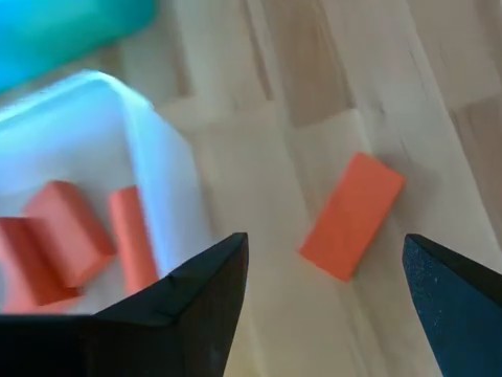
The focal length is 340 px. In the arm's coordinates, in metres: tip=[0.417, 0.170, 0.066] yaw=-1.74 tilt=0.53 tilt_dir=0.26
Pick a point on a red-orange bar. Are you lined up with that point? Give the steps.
Red-orange bar: at (351, 216)
Where the gripper would land: (351, 246)
Offset right in the picture ≈ 0.000 m
Offset up in the picture ≈ 0.015 m
Picture right, in the arm's axes = (cos(yaw), sin(yaw)) = (cos(-1.74), sin(-1.74)) = (-0.168, -0.986)
Picture up, in the arm's axes = (-sin(yaw), cos(yaw)) = (0.986, -0.168)
Move = offset right * picture right + offset up * picture up = 0.000 * (-0.168, -0.986) + 0.015 * (0.986, -0.168) = (0.015, -0.003) m
Goal = tip + move = (0.417, 0.170) + (0.015, -0.003) = (0.432, 0.167) m
Distance to move = sqrt(0.015^2 + (-0.003)^2) = 0.015 m
Lined up (within 0.02 m)? 0.015 < 0.02, so yes
